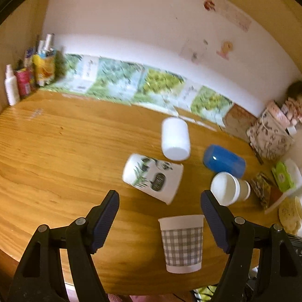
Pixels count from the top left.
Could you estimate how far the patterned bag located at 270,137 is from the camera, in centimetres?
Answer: Approximately 41.4 centimetres
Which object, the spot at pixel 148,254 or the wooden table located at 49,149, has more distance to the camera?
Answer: The wooden table located at 49,149
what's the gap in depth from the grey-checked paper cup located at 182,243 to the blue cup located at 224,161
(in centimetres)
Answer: Approximately 13.9 centimetres
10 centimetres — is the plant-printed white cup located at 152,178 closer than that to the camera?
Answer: No
